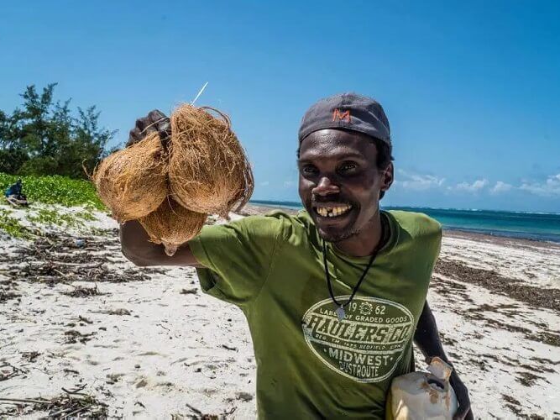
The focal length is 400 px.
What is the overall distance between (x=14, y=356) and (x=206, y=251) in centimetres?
288

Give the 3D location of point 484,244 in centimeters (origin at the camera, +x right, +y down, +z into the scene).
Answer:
(1131, 193, 2154)

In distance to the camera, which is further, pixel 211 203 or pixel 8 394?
pixel 8 394

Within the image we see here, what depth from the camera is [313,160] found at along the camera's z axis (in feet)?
5.51

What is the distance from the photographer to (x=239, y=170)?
161cm

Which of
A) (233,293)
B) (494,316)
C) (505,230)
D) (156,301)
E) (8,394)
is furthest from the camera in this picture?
(505,230)

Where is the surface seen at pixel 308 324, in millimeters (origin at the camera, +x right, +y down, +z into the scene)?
(128, 510, 1763)

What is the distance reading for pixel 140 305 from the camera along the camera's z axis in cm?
522

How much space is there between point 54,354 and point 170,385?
109 cm

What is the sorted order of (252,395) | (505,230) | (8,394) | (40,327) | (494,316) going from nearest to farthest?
(8,394) < (252,395) < (40,327) < (494,316) < (505,230)

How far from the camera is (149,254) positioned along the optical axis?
1661 mm

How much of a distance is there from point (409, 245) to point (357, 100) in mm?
763

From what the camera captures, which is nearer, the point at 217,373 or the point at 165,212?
the point at 165,212

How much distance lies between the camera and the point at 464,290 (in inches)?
371

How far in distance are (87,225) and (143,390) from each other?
26.2ft

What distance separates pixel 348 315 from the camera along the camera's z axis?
69.4 inches

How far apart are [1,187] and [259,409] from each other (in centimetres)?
1320

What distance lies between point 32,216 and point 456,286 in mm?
10217

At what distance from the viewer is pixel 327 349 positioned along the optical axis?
178cm

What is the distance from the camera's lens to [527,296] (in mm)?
9585

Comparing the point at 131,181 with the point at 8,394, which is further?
the point at 8,394

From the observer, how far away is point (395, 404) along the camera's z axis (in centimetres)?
178

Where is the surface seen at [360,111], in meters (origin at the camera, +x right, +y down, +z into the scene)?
(0.35, -0.43, 1.70)
